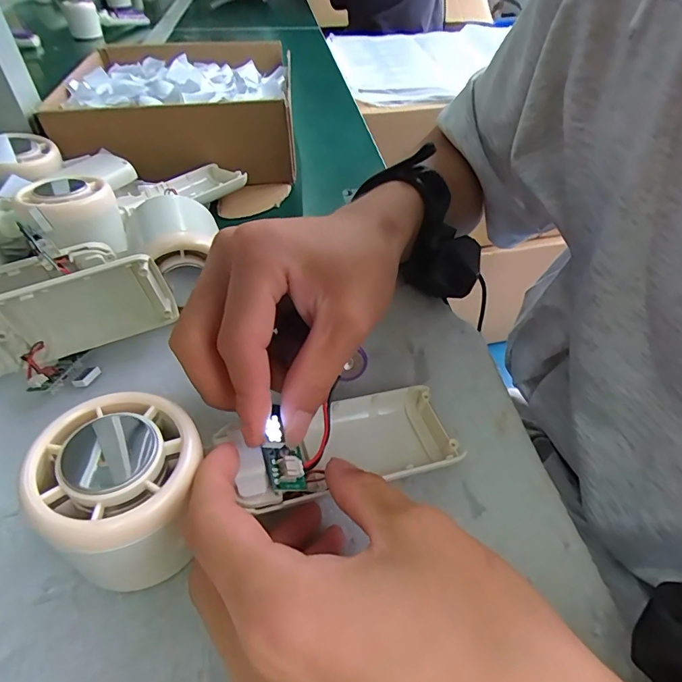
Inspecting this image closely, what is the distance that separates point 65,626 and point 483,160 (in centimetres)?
34.7

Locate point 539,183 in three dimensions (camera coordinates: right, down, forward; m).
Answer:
(0.118, -0.094, 0.264)

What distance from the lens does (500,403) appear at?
0.748 feet

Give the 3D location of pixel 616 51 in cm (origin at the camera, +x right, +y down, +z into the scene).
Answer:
(12.5, -13.1, 20.1)

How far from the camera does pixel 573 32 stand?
212mm

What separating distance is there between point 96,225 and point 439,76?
1.003m

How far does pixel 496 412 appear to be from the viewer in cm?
22.5

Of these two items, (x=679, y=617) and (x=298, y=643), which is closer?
(x=298, y=643)

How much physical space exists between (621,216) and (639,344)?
0.064 meters

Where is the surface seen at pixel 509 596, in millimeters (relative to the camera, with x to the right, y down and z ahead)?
(41, 63, 109)

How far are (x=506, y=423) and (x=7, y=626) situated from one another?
0.725 ft

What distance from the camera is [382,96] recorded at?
32.89 inches

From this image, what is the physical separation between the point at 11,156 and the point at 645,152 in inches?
15.39

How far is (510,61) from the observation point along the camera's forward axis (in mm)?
281

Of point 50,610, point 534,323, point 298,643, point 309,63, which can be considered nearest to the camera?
point 298,643

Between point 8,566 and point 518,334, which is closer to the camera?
point 8,566

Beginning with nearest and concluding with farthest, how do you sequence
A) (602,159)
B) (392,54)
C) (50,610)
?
(50,610)
(602,159)
(392,54)

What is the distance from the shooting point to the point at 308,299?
17.9 cm

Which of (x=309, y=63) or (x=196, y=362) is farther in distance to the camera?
(x=309, y=63)

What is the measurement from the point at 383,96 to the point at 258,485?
2.786ft

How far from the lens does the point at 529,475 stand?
0.668ft

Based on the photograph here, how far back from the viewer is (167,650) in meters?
0.157

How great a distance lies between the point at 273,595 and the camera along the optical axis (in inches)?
4.19
